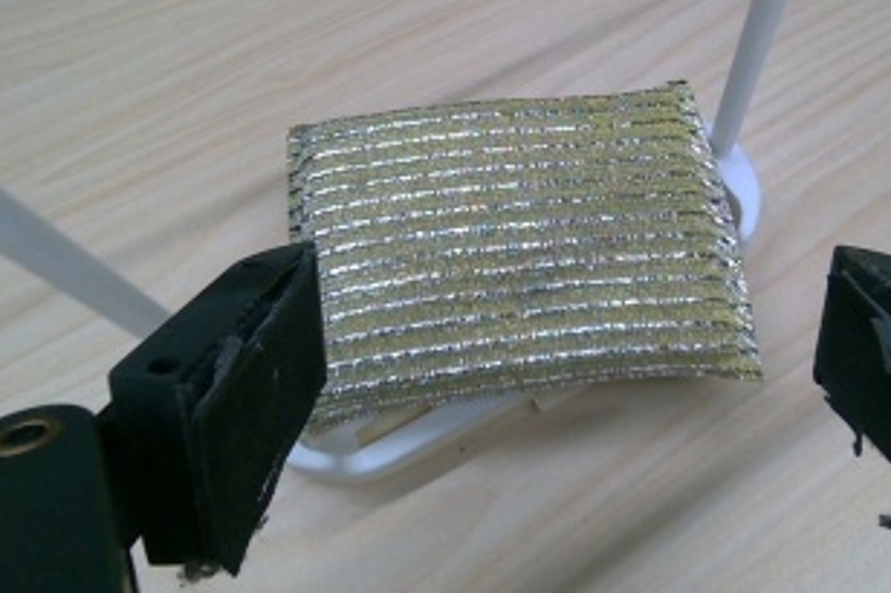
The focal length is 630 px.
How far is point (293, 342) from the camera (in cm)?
8.5
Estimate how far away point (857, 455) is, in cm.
17.5
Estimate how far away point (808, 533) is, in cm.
16.8
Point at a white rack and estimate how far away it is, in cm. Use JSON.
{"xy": [397, 438], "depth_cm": 17.0}
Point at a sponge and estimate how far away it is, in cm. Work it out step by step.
Location: (519, 253)
Edge pixels: (496, 100), (532, 387)
Size in the image = √((532 − 496)² + (387 − 100)²) = 289 px
Real size ≈ 8.5 cm
Depth = focal length × real size ÷ size in the image = 630 × 8.5 ÷ 289 = 18.5 cm
